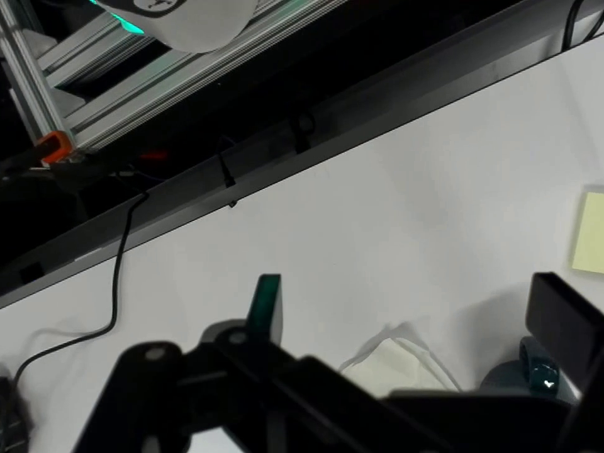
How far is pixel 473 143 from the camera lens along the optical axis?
0.47 meters

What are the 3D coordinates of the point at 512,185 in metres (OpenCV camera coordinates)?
(0.213, -0.042, 0.459)

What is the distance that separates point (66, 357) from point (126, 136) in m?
0.33

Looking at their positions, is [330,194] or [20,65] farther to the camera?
[20,65]

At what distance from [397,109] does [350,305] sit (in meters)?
0.33

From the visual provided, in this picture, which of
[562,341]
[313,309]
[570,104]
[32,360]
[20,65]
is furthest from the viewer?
[32,360]

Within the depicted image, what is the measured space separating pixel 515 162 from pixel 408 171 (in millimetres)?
107

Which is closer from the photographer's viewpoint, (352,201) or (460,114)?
(460,114)

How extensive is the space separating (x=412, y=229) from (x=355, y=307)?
11.2 cm

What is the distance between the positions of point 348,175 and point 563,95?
8.81 inches

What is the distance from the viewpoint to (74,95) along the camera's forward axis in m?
0.60

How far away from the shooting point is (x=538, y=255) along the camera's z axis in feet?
1.51

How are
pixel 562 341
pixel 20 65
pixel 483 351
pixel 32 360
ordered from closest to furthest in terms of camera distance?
pixel 562 341 < pixel 483 351 < pixel 20 65 < pixel 32 360

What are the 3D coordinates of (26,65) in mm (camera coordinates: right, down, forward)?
(-339, -199, 587)

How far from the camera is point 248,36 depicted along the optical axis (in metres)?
0.49

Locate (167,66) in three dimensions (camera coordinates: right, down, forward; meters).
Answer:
(-0.150, -0.179, 0.523)

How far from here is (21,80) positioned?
583 millimetres

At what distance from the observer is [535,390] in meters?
0.41

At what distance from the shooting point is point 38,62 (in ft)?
1.93

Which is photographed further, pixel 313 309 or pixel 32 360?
pixel 32 360

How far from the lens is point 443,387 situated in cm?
50.3

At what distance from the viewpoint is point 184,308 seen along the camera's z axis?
599 mm

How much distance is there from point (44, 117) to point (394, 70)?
0.50 m
